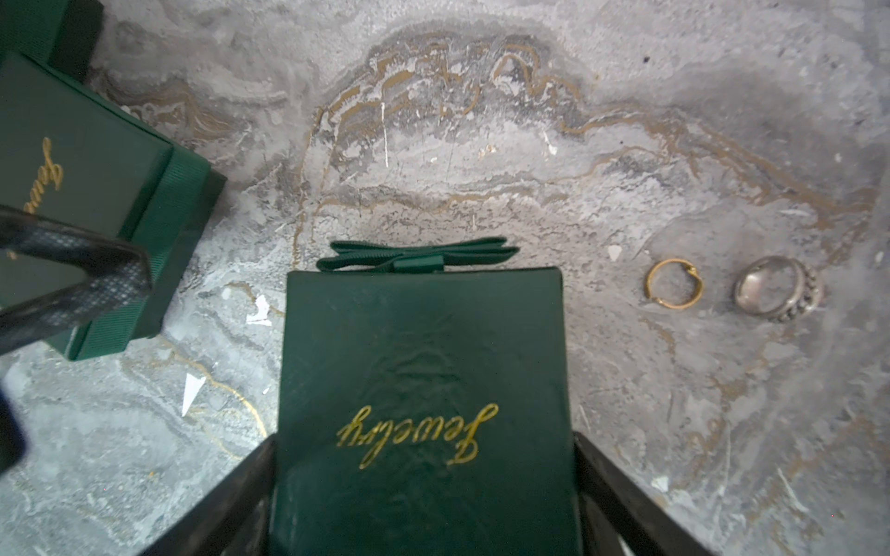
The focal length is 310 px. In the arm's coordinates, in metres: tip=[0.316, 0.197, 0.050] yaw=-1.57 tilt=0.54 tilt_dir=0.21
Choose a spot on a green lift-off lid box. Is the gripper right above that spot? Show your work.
Green lift-off lid box: at (94, 170)
Where the gripper would land: (429, 451)
Offset right in the picture ≈ -0.127 m
Offset up in the picture ≈ 0.087 m
Picture right, in the arm's axes = (cos(yaw), sin(yaw)) = (cos(-1.57), sin(-1.57)) = (0.001, -1.000)
Picture up, in the arm's axes = (-sin(yaw), cos(yaw)) = (1.000, 0.001)
Move = offset right × picture right + offset up × picture up = -0.127 × (0.001, -1.000) + 0.087 × (1.000, 0.001) = (0.087, 0.127) m
Goal = tip + move = (0.316, 0.197) + (0.087, 0.127) = (0.403, 0.324) m
Length of the move = √(0.087² + 0.127²) = 0.154 m
Lined up (within 0.02 m)? 0.154 ≥ 0.02, so no
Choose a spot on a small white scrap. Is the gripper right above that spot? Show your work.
Small white scrap: at (193, 383)
Where the gripper would land: (429, 451)
Offset right in the picture ≈ -0.118 m
Offset up in the picture ≈ 0.005 m
Picture right, in the arm's axes = (cos(yaw), sin(yaw)) = (cos(-1.57), sin(-1.57)) = (0.001, -1.000)
Picture up, in the arm's axes = (-sin(yaw), cos(yaw)) = (1.000, 0.001)
Move = offset right × picture right + offset up × picture up = -0.118 × (0.001, -1.000) + 0.005 × (1.000, 0.001) = (0.005, 0.118) m
Goal = tip + move = (0.316, 0.197) + (0.005, 0.118) = (0.321, 0.315) m
Length of the move = √(0.005² + 0.118²) = 0.118 m
Lined up (within 0.02 m)? 0.118 ≥ 0.02, so no
